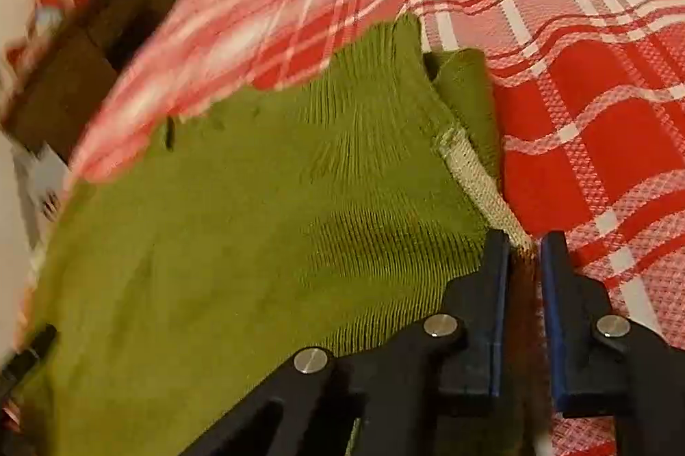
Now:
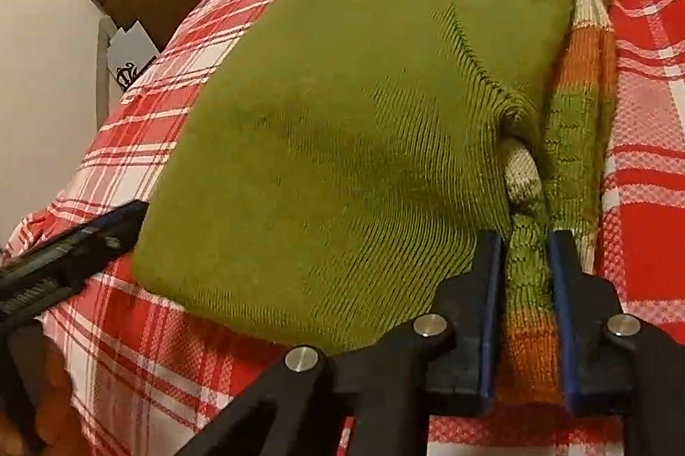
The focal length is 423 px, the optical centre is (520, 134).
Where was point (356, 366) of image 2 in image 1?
on the gripper
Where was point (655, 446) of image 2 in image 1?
on the gripper
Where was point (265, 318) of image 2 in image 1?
out of view
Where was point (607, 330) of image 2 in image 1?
on the gripper
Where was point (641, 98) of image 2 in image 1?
hidden
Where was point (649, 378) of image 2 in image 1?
on the gripper
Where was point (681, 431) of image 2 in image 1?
on the gripper
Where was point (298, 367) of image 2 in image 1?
on the gripper
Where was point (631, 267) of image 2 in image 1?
out of view
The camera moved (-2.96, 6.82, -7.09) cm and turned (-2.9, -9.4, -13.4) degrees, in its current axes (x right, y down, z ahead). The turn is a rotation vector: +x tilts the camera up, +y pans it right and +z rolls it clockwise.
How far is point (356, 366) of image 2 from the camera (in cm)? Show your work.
Same point in image 1: it moves with the camera, so can't triangulate
Depth ≈ 6.6 cm
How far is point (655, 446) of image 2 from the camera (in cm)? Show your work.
Same point in image 1: it moves with the camera, so can't triangulate
Depth ≈ 4.7 cm
